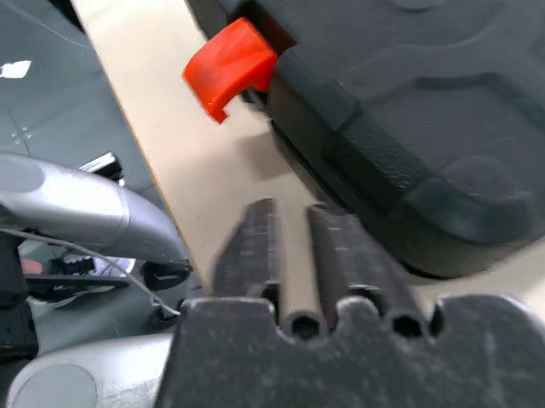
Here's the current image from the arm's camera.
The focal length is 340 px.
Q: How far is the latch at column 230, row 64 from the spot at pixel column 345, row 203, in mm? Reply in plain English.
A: Measured point to point, the latch at column 230, row 64 and the spot at pixel column 345, row 203 are 76 mm apart.
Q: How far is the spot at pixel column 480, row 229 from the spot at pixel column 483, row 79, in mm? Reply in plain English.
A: Measured point to point, the spot at pixel column 480, row 229 and the spot at pixel column 483, row 79 are 57 mm apart.
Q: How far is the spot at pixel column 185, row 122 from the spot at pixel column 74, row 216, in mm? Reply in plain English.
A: Measured point to point, the spot at pixel column 185, row 122 and the spot at pixel column 74, row 216 are 270 mm apart.
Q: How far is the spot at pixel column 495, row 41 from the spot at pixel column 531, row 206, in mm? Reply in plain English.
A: Measured point to point, the spot at pixel column 495, row 41 and the spot at pixel column 531, row 206 are 68 mm apart.
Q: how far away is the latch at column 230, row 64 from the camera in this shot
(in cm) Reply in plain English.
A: Measured from the camera, the latch at column 230, row 64 is 13.7 cm away.
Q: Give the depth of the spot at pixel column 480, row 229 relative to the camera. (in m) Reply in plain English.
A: From the lens, the spot at pixel column 480, row 229 is about 0.105 m away.
